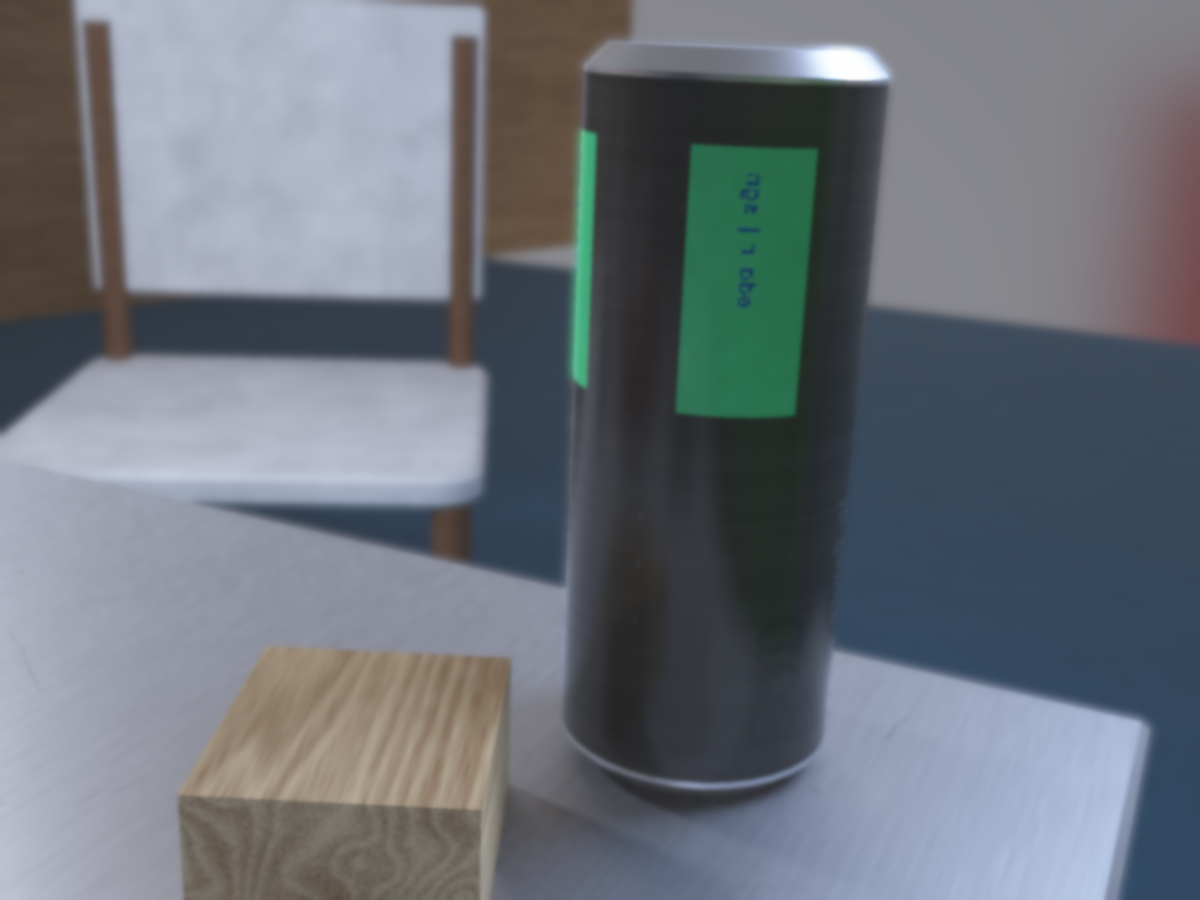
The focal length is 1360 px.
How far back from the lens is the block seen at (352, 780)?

about 20.6 centimetres

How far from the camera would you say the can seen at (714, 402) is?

about 22.7 centimetres

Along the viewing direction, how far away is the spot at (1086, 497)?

about 263.9 centimetres

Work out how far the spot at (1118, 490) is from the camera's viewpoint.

about 268.9 centimetres

